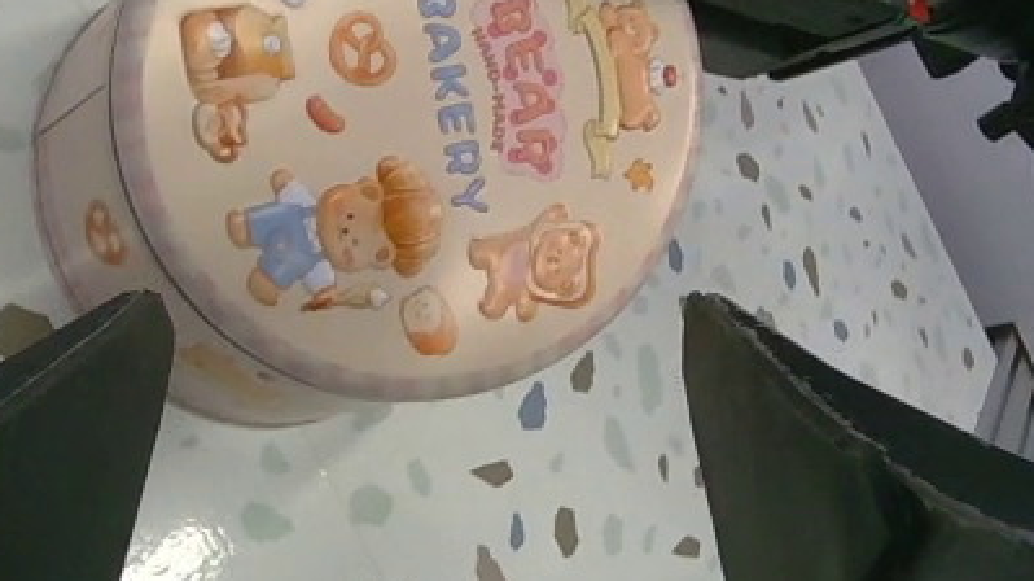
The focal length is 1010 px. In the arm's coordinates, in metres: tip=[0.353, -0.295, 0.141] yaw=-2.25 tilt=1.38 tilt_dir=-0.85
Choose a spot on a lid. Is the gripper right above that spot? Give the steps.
Lid: at (405, 125)
Going straight down, the gripper lands at: (60, 444)
Gap right in the image ≈ 0.024 m
Gap up in the image ≈ 0.054 m
Image right, in the arm's axes = (cos(yaw), sin(yaw)) = (cos(-2.25), sin(-2.25)) = (-0.628, -0.778)
Image up, in the arm's axes = (-sin(yaw), cos(yaw)) = (0.778, -0.628)
Move = gap right × image right + gap up × image up = 0.024 × (-0.628, -0.778) + 0.054 × (0.778, -0.628) = (0.027, -0.053) m
Target = tip + move = (0.353, -0.295) + (0.027, -0.053) = (0.380, -0.348) m
Length of the move = √(0.027² + (-0.053)²) = 0.059 m
Lined up (within 0.02 m)? 0.059 ≥ 0.02, so no
